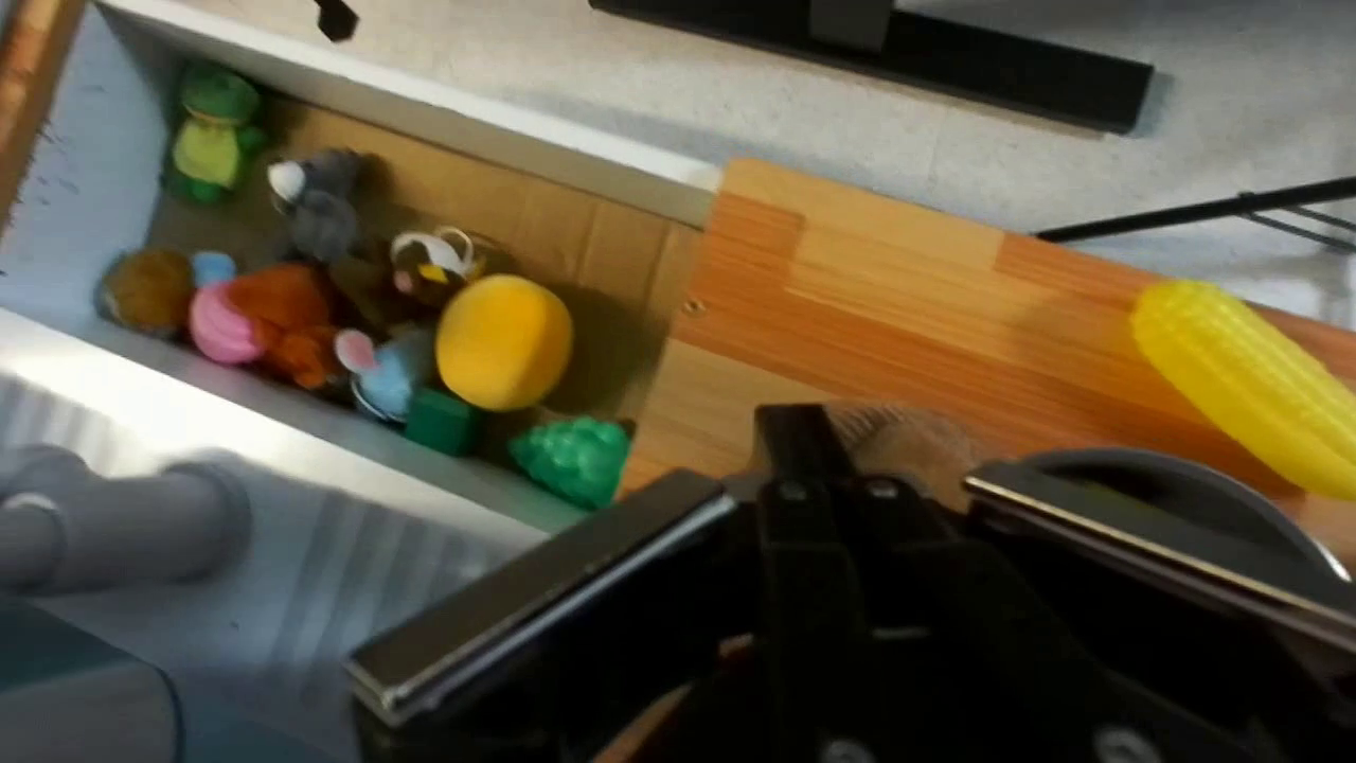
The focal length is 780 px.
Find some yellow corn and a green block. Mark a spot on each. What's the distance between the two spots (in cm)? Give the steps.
Yellow corn: at (1259, 385), depth ≈ 24.3 cm
Green block: at (440, 422), depth ≈ 40.6 cm
Difference across the image ≈ 30.6 cm
Depth difference = 40.6 − 24.3 = 16.3 cm
Straight-line distance = √(difference across the image² + depth difference²) = √(30.6² + 16.3²) = 34.7 cm
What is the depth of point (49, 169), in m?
0.386
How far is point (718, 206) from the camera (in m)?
0.311
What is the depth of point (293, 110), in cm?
43.9
